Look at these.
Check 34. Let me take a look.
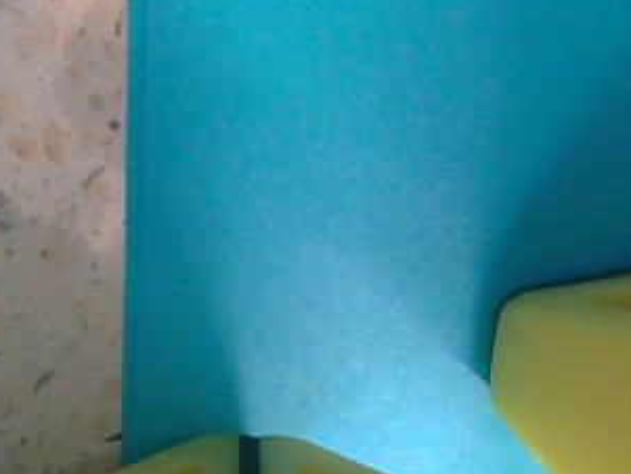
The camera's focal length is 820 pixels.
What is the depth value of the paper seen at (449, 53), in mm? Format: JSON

{"estimate_mm": 89}

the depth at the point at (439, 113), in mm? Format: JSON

{"estimate_mm": 91}

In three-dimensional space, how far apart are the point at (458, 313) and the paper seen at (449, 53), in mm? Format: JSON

{"estimate_mm": 32}

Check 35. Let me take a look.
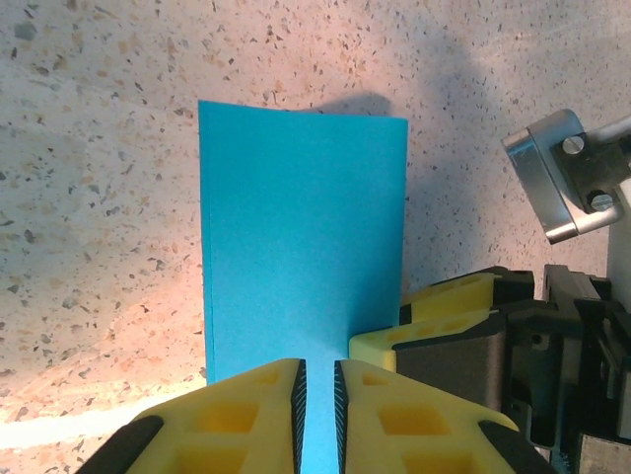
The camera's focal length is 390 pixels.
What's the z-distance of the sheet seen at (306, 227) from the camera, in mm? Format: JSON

{"estimate_mm": 158}

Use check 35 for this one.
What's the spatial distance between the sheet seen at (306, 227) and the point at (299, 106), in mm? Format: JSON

{"estimate_mm": 48}

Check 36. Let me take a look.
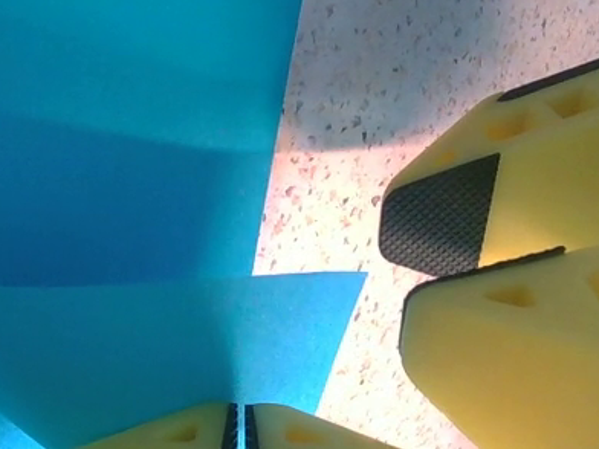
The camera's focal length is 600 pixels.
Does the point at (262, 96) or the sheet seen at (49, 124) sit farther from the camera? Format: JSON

{"estimate": "point at (262, 96)"}

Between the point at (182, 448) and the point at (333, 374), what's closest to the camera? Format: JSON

{"estimate": "point at (182, 448)"}

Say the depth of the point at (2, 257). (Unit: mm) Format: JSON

{"estimate_mm": 82}

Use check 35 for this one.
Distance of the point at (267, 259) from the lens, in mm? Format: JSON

{"estimate_mm": 151}

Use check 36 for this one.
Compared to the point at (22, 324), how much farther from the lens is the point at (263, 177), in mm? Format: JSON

{"estimate_mm": 41}

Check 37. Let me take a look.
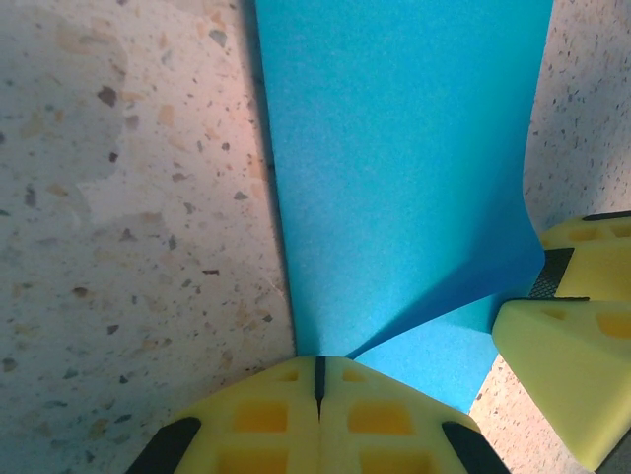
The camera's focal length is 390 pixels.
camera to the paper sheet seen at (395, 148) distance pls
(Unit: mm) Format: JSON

{"estimate_mm": 91}

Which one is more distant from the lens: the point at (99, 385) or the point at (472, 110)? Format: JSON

{"estimate": "point at (472, 110)"}

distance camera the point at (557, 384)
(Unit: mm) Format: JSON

{"estimate_mm": 98}

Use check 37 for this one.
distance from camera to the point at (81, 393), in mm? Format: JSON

{"estimate_mm": 64}

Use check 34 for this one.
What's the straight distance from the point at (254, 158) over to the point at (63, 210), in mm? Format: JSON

{"estimate_mm": 20}

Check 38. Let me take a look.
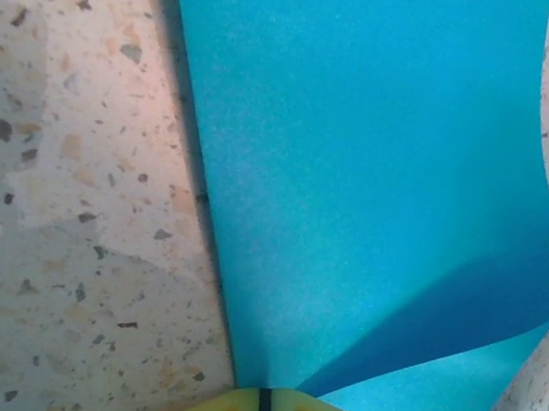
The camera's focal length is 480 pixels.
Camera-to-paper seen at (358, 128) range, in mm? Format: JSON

{"estimate_mm": 92}

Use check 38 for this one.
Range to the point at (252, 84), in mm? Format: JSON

{"estimate_mm": 77}

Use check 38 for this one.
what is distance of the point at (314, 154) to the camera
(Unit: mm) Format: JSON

{"estimate_mm": 87}

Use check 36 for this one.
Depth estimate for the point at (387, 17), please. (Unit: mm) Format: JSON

{"estimate_mm": 143}

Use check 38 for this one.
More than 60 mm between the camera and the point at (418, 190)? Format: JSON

{"estimate": true}

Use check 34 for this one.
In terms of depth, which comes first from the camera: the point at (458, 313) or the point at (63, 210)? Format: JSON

{"estimate": "point at (63, 210)"}

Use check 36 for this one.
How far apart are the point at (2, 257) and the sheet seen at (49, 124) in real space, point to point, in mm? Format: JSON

{"estimate_mm": 21}

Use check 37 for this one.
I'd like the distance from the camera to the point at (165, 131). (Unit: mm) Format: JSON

{"estimate_mm": 61}

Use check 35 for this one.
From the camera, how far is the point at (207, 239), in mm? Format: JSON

{"estimate_mm": 137}

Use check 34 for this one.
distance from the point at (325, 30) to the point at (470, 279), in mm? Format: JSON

{"estimate_mm": 37}

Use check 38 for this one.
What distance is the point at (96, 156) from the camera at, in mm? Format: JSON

{"estimate_mm": 66}

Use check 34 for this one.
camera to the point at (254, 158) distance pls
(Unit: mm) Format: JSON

{"estimate_mm": 82}

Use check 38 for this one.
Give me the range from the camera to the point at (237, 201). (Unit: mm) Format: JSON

{"estimate_mm": 80}

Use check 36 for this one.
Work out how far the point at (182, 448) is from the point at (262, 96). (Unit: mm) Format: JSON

{"estimate_mm": 69}

